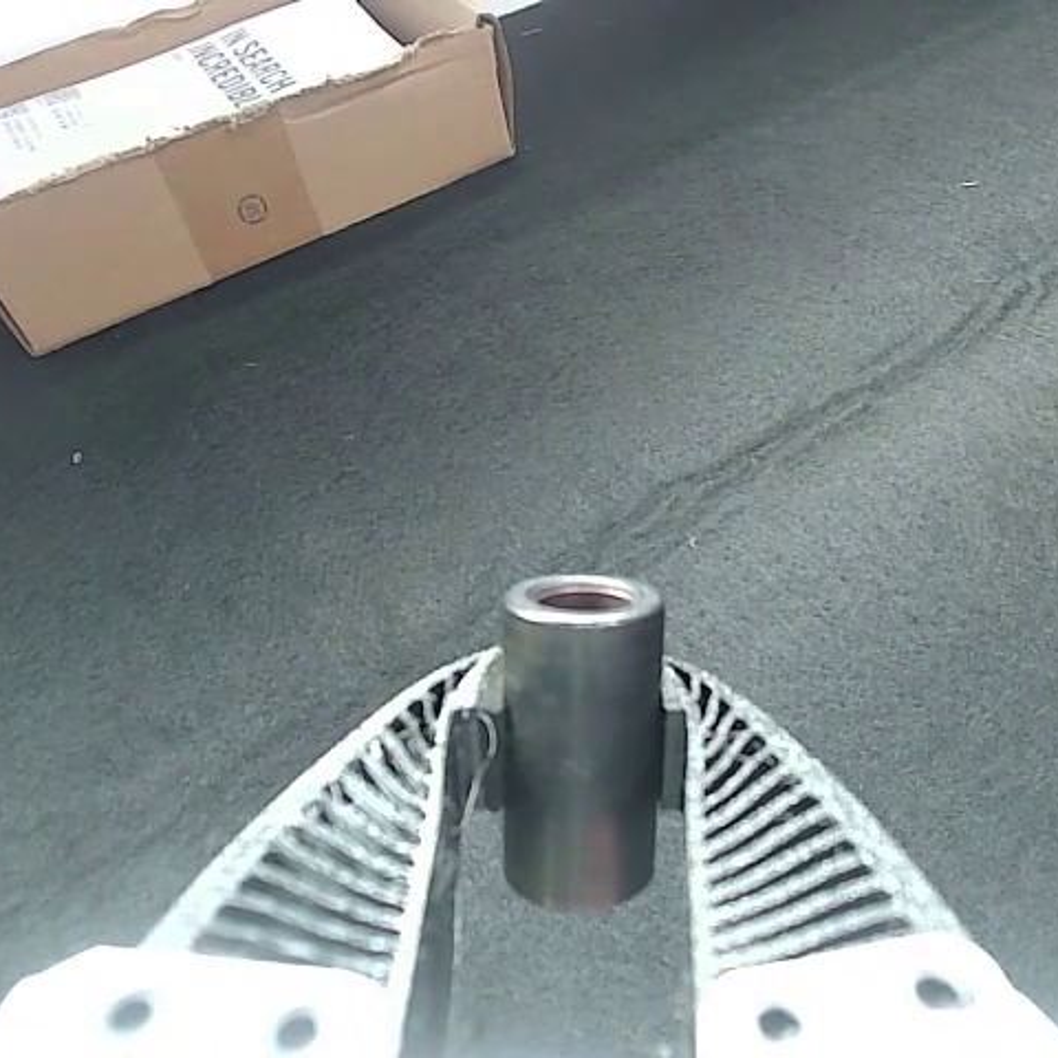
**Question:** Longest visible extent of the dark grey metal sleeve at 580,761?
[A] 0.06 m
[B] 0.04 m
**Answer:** [B]

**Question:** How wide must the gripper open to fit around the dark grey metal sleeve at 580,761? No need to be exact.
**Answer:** 0.02 m

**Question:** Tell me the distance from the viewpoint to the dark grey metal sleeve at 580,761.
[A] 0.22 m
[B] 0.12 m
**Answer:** [B]

